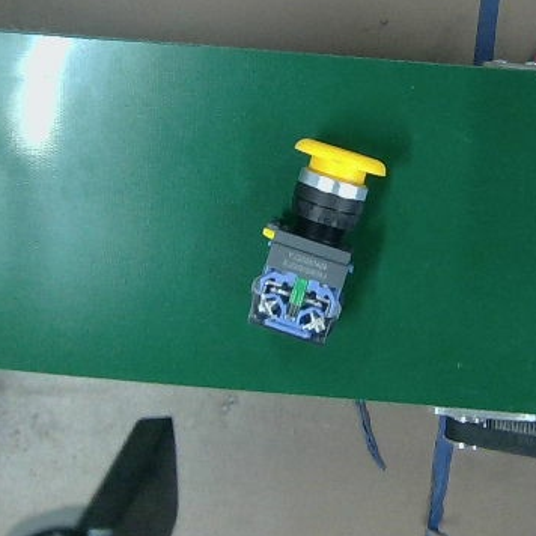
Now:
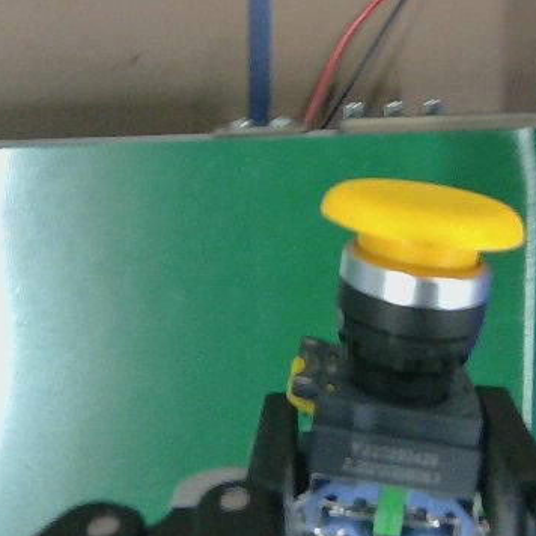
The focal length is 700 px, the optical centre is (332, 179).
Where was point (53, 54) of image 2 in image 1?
[319, 14]
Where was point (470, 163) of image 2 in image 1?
out of view
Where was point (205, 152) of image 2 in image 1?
[476, 76]
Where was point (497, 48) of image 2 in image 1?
out of view
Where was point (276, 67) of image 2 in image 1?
[498, 42]
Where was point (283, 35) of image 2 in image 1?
[507, 17]
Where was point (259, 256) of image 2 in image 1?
[509, 167]
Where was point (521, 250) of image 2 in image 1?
out of view
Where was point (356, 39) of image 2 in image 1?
out of view
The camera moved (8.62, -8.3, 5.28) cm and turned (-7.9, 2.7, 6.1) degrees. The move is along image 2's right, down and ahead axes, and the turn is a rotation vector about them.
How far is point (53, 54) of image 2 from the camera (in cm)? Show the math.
In image 1: (319, 14)
Lens distortion: small
Without the rotation = (319, 14) rotated by (7.9, -2.7, -6.1) degrees = (261, -88)
Parallax in x = 261 − 53 = 208 px
Pixels from centre = 261 − 332 = -71 px
Depth = (focal length × move right − pixels from centre × move ahead) / parallax = (700 × 8.62 − (-71) × 5.28) / 208 = (6034 − (-374.88)) / 208 = 6408.88 / 208 = 30.8 cm
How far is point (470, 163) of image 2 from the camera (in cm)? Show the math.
In image 1: out of view, so can't triangulate
Estimated depth ≈ 25.3 cm
